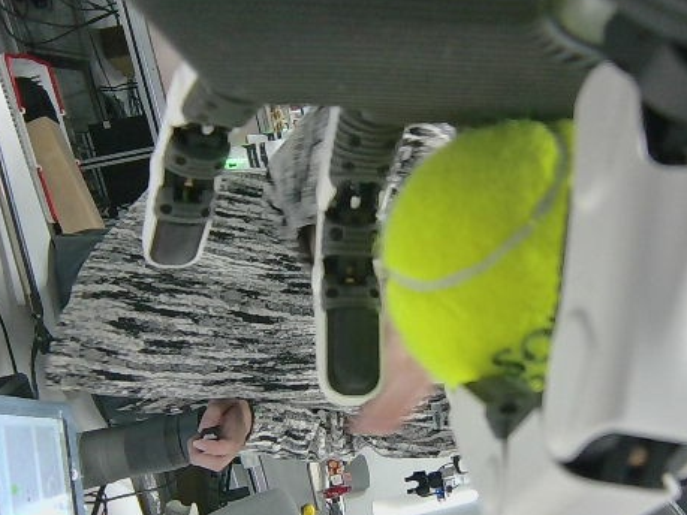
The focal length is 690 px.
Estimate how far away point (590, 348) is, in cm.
7.6
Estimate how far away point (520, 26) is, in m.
0.09
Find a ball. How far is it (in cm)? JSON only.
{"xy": [482, 253], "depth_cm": 10.8}
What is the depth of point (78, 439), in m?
0.92
